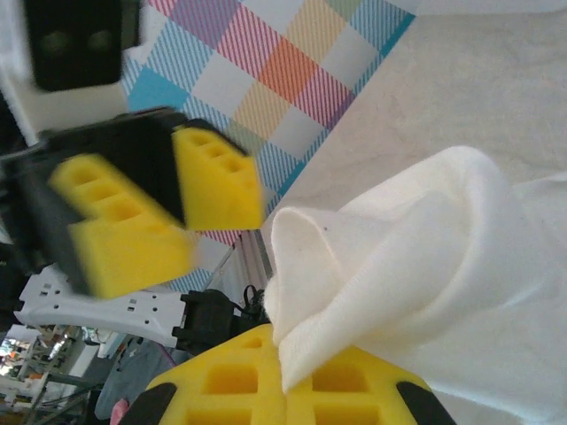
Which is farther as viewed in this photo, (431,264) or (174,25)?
(174,25)

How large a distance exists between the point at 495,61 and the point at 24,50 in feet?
1.52

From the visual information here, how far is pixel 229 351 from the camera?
7.6 centimetres

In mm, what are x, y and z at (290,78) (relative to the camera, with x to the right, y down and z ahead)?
(20, -254, 652)

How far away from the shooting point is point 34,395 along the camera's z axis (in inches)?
107.87

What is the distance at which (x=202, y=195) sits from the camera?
178 mm

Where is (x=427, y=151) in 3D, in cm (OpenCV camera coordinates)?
(18.6, -7.8, 43.6)

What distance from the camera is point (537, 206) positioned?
30.1 cm

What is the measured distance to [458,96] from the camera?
1.413 feet

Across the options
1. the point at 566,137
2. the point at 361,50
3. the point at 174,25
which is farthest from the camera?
the point at 361,50

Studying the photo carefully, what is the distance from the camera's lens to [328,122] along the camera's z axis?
28.11 inches

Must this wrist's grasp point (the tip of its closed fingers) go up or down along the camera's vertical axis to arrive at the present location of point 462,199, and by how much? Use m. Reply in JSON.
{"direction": "up", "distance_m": 0.039}

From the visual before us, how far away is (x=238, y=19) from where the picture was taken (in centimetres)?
58.4

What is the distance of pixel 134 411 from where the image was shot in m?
0.06

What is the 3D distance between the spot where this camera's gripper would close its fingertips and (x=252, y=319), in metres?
0.47

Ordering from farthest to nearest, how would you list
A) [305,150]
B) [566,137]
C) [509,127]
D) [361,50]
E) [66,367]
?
1. [66,367]
2. [305,150]
3. [361,50]
4. [509,127]
5. [566,137]

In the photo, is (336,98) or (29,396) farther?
(29,396)

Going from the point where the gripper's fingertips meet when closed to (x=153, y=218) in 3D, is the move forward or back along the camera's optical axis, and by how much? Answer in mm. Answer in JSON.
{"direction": "forward", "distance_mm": 28}

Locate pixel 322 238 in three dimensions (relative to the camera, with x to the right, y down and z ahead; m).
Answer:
(0.010, 0.006, 0.080)

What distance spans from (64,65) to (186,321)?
38.0 centimetres

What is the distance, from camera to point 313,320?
7.1 cm

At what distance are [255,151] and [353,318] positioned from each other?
2.170 feet

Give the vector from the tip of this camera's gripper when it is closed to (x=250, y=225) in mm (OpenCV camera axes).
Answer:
(-15, -30, 73)

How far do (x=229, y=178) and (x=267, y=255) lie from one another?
50.9 cm

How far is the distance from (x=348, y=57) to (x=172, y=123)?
0.57 m

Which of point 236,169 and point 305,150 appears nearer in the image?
point 236,169

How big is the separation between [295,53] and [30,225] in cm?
58.1
